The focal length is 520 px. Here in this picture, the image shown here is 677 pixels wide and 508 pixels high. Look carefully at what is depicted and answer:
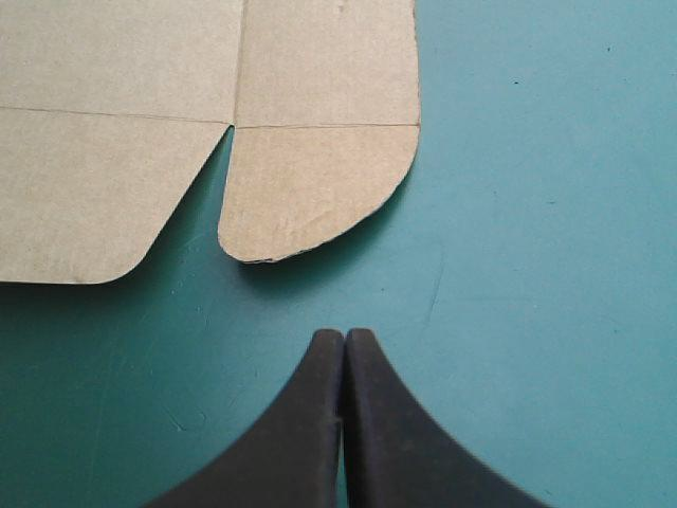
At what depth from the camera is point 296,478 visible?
2.54 inches

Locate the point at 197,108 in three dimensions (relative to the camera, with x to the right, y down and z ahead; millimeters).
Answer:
(-67, -58, 251)

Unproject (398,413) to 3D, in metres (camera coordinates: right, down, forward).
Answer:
(0.010, 0.029, 0.083)

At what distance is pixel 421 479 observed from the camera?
0.07 meters

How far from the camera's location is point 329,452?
0.238 feet

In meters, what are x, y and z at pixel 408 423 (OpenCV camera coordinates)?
(0.011, 0.030, 0.080)

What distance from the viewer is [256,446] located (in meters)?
0.07

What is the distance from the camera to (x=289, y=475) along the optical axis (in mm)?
65

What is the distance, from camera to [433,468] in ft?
0.22

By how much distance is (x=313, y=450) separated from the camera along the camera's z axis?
0.236ft

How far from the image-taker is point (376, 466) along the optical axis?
68mm

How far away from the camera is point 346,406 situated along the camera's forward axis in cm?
10.1
